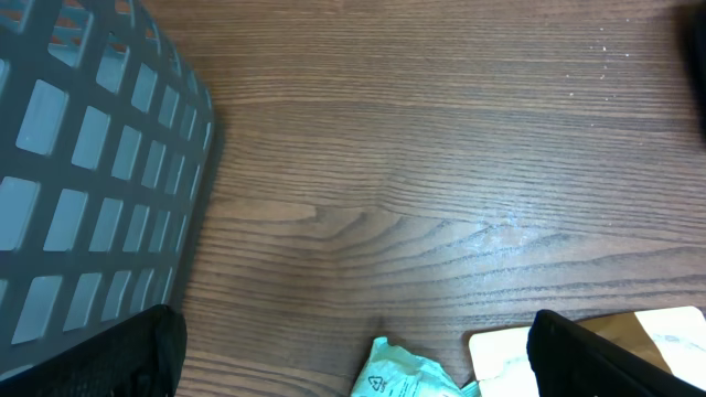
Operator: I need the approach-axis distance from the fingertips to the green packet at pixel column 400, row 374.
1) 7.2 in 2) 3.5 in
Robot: 2
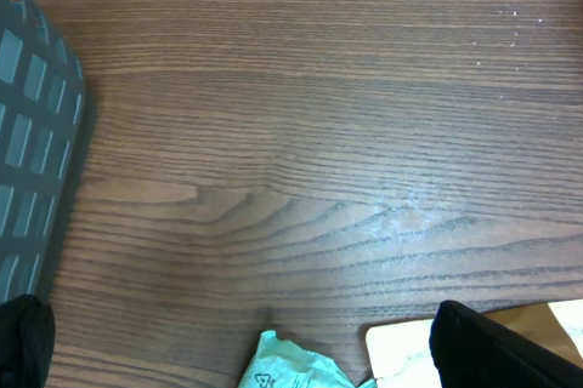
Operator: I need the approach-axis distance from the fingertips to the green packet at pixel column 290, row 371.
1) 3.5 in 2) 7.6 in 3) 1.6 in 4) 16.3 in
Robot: 1
